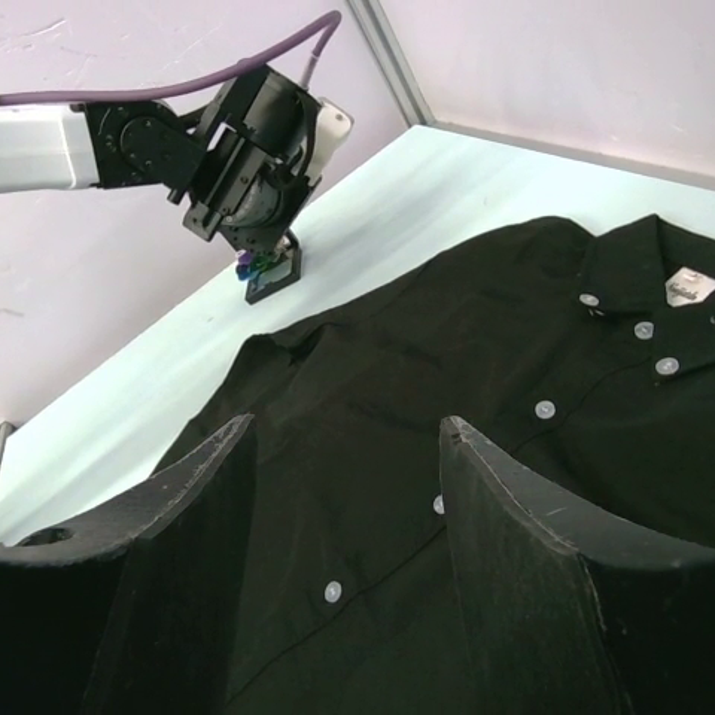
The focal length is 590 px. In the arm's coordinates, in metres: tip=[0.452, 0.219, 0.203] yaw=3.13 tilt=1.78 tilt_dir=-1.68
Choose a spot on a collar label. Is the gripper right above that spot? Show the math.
Collar label: at (688, 289)
Where the gripper would land: (541, 690)
Offset right in the image ≈ 0.148 m
Offset up in the image ≈ 0.202 m
Image right, in the arm's axes = (cos(yaw), sin(yaw)) = (cos(3.13), sin(3.13)) = (-1.000, 0.012)
Image up, in the arm's axes = (-sin(yaw), cos(yaw)) = (-0.012, -1.000)
Move = offset right × image right + offset up × image up = 0.148 × (-1.000, 0.012) + 0.202 × (-0.012, -1.000) = (-0.150, -0.200) m
Goal = tip + move = (0.452, 0.219) + (-0.150, -0.200) = (0.302, 0.019) m
Length of the move = √((-0.150)² + (-0.200)²) = 0.250 m
Lined up (within 0.02 m)? 0.250 ≥ 0.02, so no
